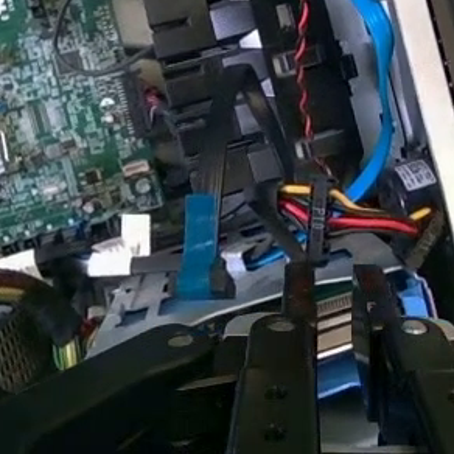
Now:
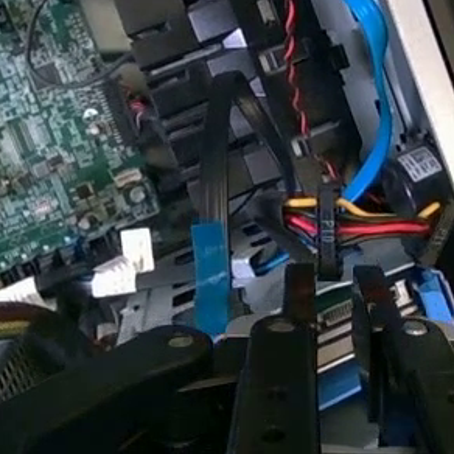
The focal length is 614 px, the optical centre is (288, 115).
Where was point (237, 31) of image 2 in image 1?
[253, 32]
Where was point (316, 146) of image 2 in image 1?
[318, 150]
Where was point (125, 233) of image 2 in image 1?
[126, 218]
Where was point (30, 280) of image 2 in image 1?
[30, 253]
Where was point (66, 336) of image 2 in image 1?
[56, 308]
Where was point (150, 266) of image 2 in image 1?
[146, 252]
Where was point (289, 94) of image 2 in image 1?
[297, 95]
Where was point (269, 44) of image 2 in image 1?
[284, 48]
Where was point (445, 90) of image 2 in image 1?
[444, 102]
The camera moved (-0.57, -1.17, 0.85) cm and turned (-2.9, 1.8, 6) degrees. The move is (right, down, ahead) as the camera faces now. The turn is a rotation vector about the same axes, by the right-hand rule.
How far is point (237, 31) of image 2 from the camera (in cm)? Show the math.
In image 1: (253, 32)
Lens distortion: small
With the camera's turn undone = (253, 32) rotated by (2.9, -1.8, -6) degrees = (223, 5)
Parallax in y = 5 − 31 = -26 px
Pixels from centre = 5 − 115 = -110 px
Depth = (focal length × move down − pixels from centre × move ahead) ÷ parallax = (614 × (-1.17) − (-110) × 0.85) ÷ (-26) = (-718.38 − (-93.5)) ÷ (-26) = -624.88 ÷ (-26) = 24.0 cm
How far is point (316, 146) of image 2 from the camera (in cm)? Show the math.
In image 1: (318, 150)
Lens distortion: small
With the camera's turn undone = (318, 150) rotated by (2.9, -1.8, -6) degrees = (301, 117)
Parallax in y = 117 − 146 = -29 px
Pixels from centre = 117 − 115 = 2 px
Depth = (focal length × move down − pixels from centre × move ahead) ÷ parallax = (614 × (-1.17) − 2 × 0.85) ÷ (-29) = (-718.38 − 1.7) ÷ (-29) = -720.08 ÷ (-29) = 24.8 cm
